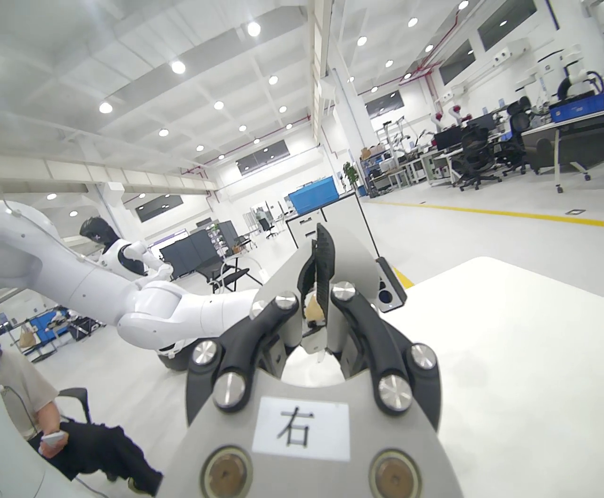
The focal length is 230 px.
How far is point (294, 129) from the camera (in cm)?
691.3
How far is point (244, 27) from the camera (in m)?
3.38
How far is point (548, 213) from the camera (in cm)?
214.7
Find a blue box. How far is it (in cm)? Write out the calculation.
Position in the image: (322, 192)
Edges: (293, 205), (335, 186)
Size in pixels = √((335 - 293)² + (205 - 186)²) = 46 px
Real size ≈ 40.5 cm
Distance = focal length · real size / size in pixels = 230 · 40.5 / 46 = 202.5 cm
